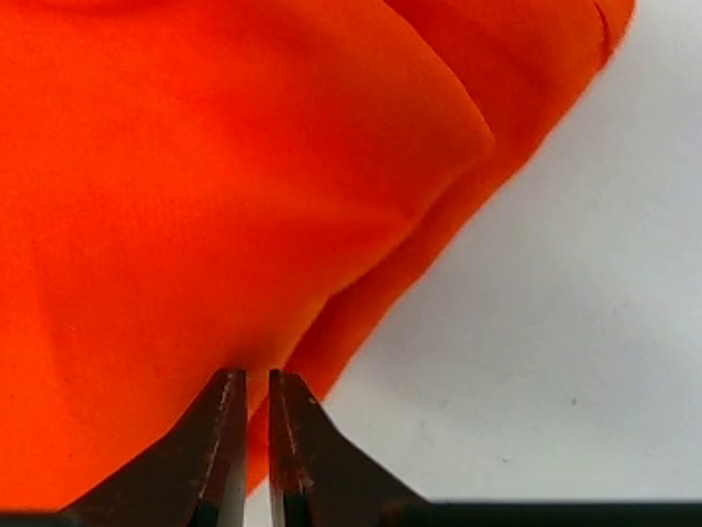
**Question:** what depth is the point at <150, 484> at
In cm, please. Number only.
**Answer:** 8.6

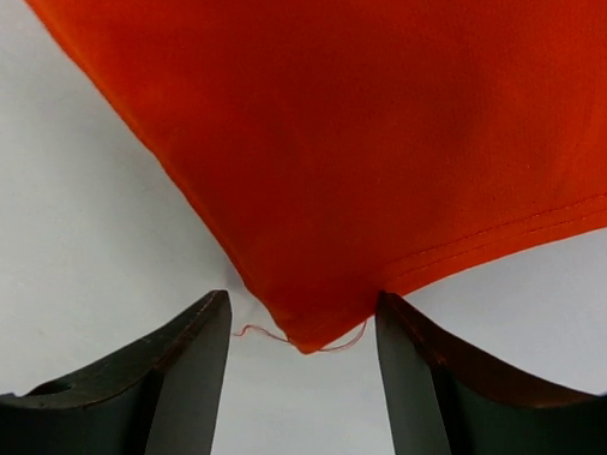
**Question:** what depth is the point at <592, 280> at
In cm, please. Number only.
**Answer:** 17.0

